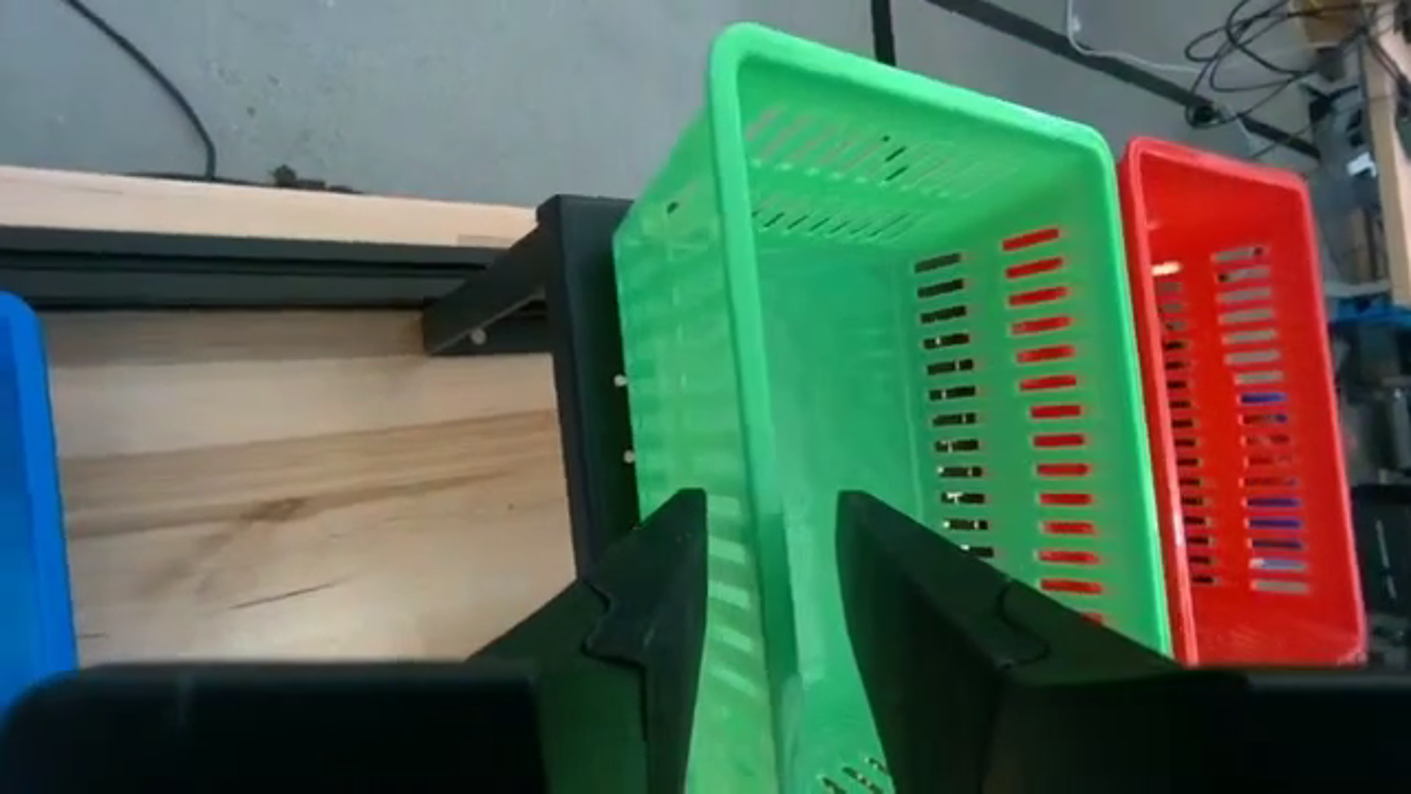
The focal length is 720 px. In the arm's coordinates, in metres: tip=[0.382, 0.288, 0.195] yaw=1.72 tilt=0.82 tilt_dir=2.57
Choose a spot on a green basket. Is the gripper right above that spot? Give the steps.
Green basket: pixel (878, 349)
Going straight down, the gripper lands at: (777, 528)
Offset right in the image ≈ 0.074 m
Offset up in the image ≈ 0.054 m
Image right, in the arm's axes = (cos(yaw), sin(yaw)) = (cos(1.72), sin(1.72)) = (-0.149, 0.989)
Image up, in the arm's axes = (-sin(yaw), cos(yaw)) = (-0.989, -0.149)
Move = offset right × image right + offset up × image up = 0.074 × (-0.149, 0.989) + 0.054 × (-0.989, -0.149) = (-0.064, 0.065) m
New position = tip + move = (0.382, 0.288) + (-0.064, 0.065) = (0.318, 0.353) m
Length of the move = √((-0.064)² + 0.065²) = 0.091 m
Lined up (within 0.02 m)? 0.091 ≥ 0.02, so no
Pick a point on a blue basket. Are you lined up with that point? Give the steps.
Blue basket: pixel (36, 607)
Going straight down, the gripper lands at: (777, 528)
Offset right in the image ≈ -0.101 m
Offset up in the image ≈ -0.014 m
Image right, in the arm's axes = (cos(yaw), sin(yaw)) = (cos(1.72), sin(1.72)) = (-0.149, 0.989)
Image up, in the arm's axes = (-sin(yaw), cos(yaw)) = (-0.989, -0.149)
Move = offset right × image right + offset up × image up = -0.101 × (-0.149, 0.989) + (-0.014) × (-0.989, -0.149) = (0.029, -0.098) m
New position = tip + move = (0.382, 0.288) + (0.029, -0.098) = (0.411, 0.190) m
Length of the move = √(0.029² + (-0.098)²) = 0.102 m
Lined up (within 0.02 m)? 0.102 ≥ 0.02, so no
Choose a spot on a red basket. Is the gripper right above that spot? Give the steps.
Red basket: pixel (1222, 250)
Going straight down, the gripper lands at: (777, 528)
Offset right in the image ≈ 0.199 m
Offset up in the image ≈ 0.101 m
Image right, in the arm's axes = (cos(yaw), sin(yaw)) = (cos(1.72), sin(1.72)) = (-0.149, 0.989)
Image up, in the arm's axes = (-sin(yaw), cos(yaw)) = (-0.989, -0.149)
Move = offset right × image right + offset up × image up = 0.199 × (-0.149, 0.989) + 0.101 × (-0.989, -0.149) = (-0.130, 0.182) m
New position = tip + move = (0.382, 0.288) + (-0.130, 0.182) = (0.252, 0.470) m
Length of the move = √((-0.130)² + 0.182²) = 0.224 m
Lined up (within 0.02 m)? 0.224 ≥ 0.02, so no
